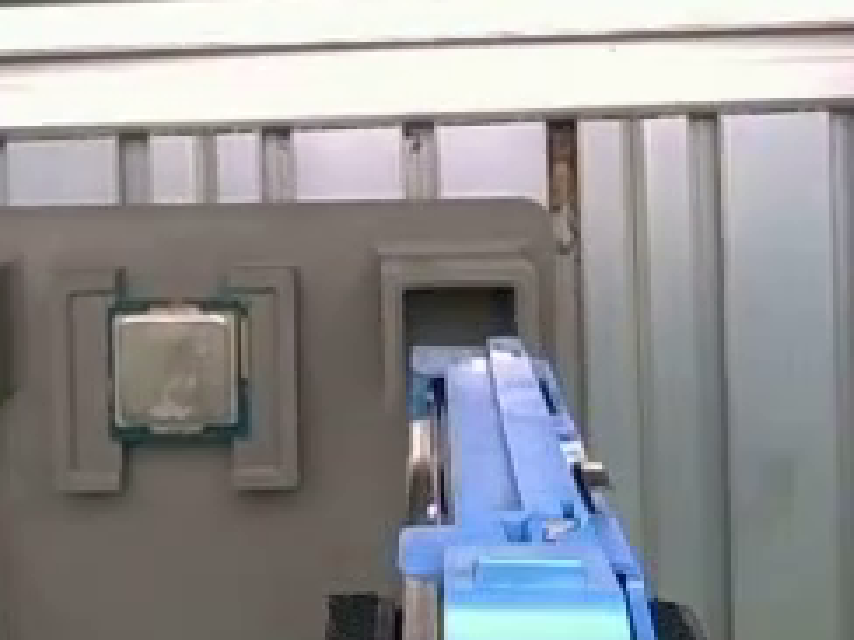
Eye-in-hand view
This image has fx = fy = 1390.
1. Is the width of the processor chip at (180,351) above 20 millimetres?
yes
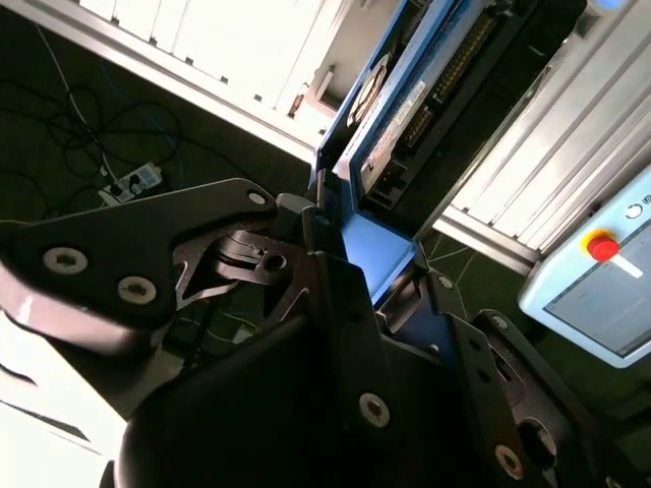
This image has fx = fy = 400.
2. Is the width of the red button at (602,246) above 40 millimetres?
no
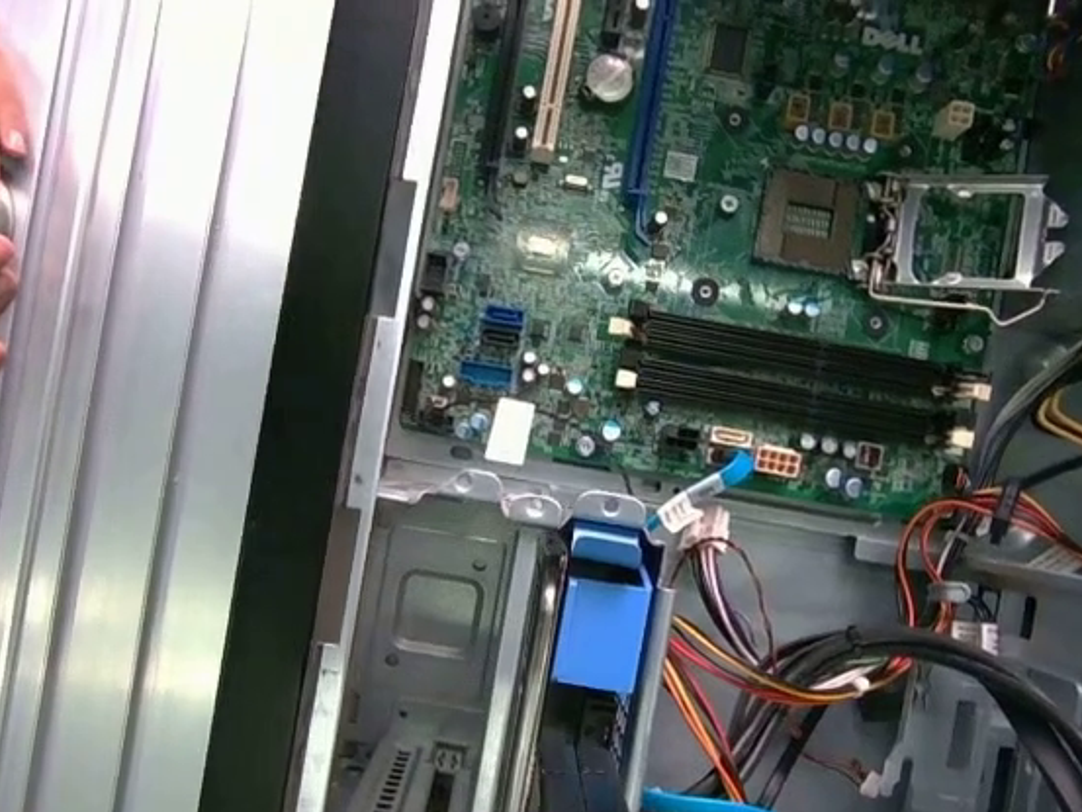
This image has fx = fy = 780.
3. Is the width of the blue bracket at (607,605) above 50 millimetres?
no
